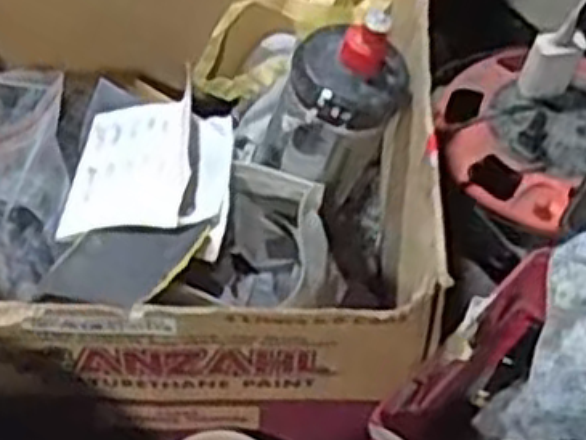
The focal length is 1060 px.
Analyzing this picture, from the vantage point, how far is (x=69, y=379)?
0.73 metres

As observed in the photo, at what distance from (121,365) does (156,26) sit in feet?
0.99

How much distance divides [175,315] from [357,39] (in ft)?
0.74

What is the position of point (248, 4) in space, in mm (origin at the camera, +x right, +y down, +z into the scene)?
(-36, -168, 843)

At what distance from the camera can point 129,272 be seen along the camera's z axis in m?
0.67

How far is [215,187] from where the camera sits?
0.75m

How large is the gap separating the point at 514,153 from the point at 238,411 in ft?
1.09

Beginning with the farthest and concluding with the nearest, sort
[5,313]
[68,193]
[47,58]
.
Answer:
[47,58] > [68,193] > [5,313]

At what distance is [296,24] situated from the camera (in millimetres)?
834

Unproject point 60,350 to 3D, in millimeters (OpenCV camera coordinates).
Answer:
(-155, 87, 693)

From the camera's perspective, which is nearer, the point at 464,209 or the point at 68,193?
the point at 68,193

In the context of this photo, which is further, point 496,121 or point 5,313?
point 496,121

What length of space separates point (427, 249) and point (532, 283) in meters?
0.13

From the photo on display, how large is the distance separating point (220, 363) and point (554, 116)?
393 mm

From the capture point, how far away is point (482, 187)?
0.92m

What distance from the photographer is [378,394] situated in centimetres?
75.0

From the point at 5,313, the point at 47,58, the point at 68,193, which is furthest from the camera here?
the point at 47,58

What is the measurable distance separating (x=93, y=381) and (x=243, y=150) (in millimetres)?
220

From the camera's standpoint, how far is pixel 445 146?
3.014 ft

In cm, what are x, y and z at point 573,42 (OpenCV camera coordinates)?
(23.2, -14.7, 93.7)

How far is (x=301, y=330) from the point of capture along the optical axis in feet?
2.17

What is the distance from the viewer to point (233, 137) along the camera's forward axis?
81.1cm

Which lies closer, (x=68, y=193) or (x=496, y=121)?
(x=68, y=193)
